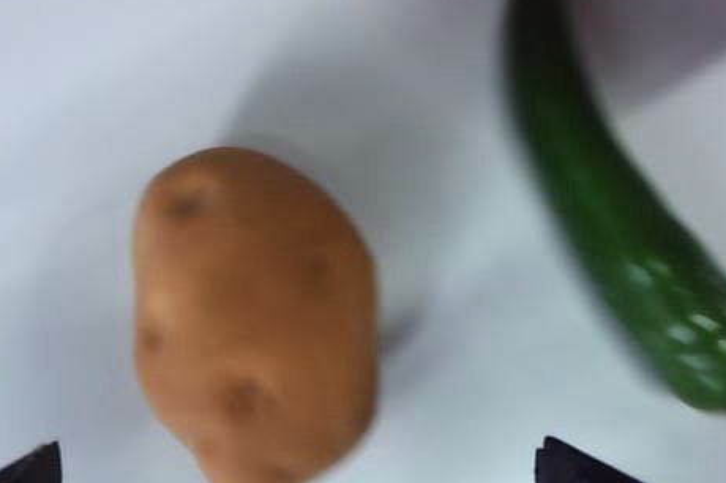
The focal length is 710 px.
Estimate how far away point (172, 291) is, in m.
0.158
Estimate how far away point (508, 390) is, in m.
0.234
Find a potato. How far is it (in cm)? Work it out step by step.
Location: (254, 283)
Endpoints: (135, 324), (375, 320)
Span in the image = √((375 − 135)² + (324 − 320)²) = 240 px
Physical span ≈ 5.7 cm
Depth = focal length × physical span / span in the image = 710 × 5.7 / 240 = 16.9 cm
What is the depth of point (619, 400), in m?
0.234
